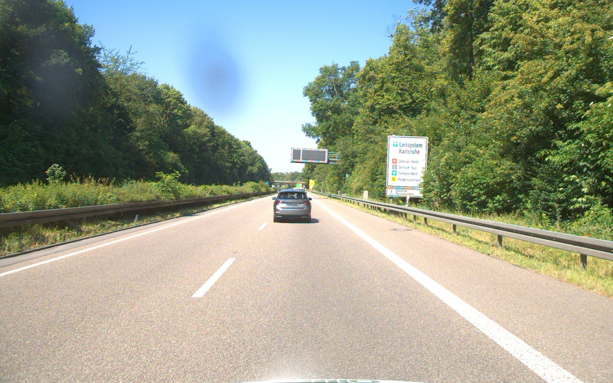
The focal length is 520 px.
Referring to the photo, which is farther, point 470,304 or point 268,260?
point 268,260

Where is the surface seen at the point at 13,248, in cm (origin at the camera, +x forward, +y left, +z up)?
(1120, 647, -124)

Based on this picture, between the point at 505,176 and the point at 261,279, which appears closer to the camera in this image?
the point at 261,279

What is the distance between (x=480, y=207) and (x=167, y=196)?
15187 millimetres

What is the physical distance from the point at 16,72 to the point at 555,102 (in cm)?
4460

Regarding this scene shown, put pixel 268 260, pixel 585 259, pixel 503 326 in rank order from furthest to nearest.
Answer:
1. pixel 268 260
2. pixel 585 259
3. pixel 503 326

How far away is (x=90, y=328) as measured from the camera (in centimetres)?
549

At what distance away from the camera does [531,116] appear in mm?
15640

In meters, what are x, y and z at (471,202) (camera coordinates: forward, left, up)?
(20.39, -6.32, -0.52)

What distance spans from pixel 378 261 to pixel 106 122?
7474 cm

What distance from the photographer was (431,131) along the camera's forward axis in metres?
31.7

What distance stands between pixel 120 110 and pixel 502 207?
67.6 meters

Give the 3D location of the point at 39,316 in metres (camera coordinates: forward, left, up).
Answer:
(6.09, 3.22, -1.44)

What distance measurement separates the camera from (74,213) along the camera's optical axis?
15.2 meters

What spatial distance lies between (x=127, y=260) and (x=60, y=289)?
2996 mm

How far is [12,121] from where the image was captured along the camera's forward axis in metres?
48.1

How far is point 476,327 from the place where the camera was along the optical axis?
5686 millimetres

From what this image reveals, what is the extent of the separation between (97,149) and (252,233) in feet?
160

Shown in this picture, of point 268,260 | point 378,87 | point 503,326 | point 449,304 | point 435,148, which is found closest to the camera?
point 503,326

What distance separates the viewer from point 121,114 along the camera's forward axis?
76.8 m

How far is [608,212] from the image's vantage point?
13.7 meters

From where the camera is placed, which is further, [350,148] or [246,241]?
[350,148]

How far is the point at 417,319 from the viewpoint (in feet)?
19.6
